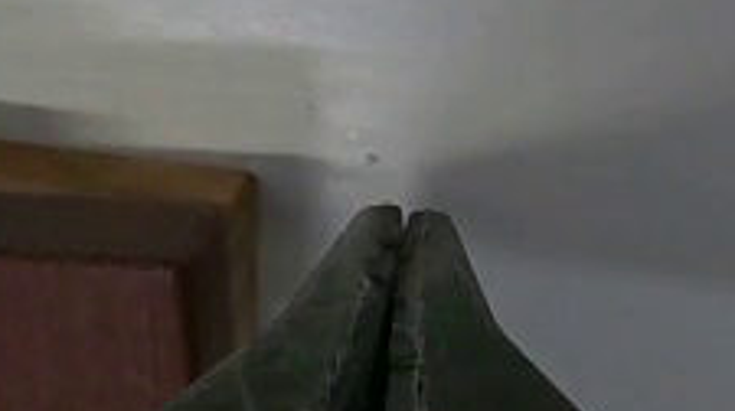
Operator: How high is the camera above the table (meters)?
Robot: 0.139
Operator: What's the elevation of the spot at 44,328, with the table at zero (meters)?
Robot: 0.029
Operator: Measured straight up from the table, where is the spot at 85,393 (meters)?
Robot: 0.029
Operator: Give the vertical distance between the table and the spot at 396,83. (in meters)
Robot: 0.000
